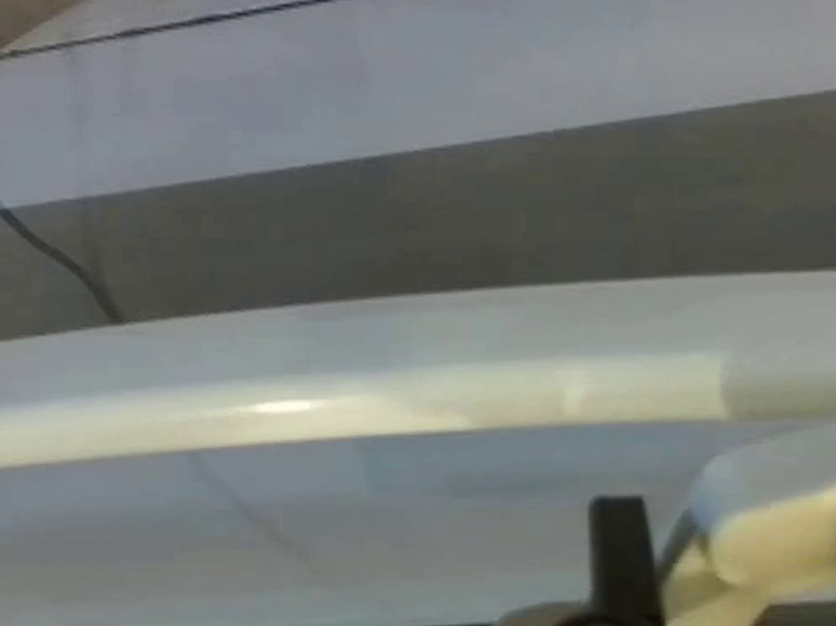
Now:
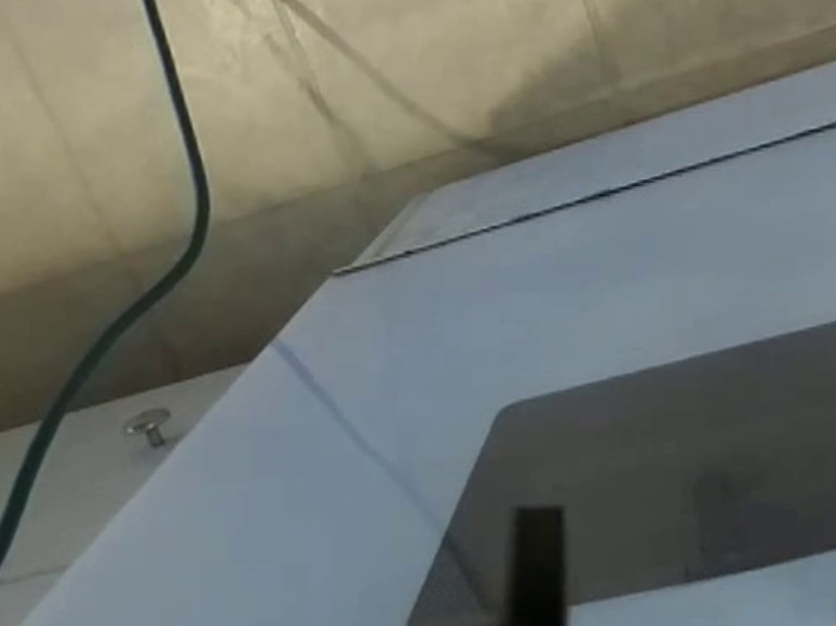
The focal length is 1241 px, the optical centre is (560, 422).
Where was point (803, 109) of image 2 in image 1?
out of view
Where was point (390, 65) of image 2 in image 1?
out of view
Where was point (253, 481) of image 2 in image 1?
out of view
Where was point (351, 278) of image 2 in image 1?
out of view
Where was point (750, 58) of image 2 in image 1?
out of view
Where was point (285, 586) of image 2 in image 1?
out of view
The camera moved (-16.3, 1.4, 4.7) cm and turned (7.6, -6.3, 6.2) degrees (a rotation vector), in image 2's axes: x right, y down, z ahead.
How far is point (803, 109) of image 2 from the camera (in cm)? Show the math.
In image 1: out of view, so can't triangulate
Depth by eye ≈ 74.4 cm
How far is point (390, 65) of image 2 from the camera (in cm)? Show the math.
In image 1: out of view, so can't triangulate
Depth by eye ≈ 98.9 cm
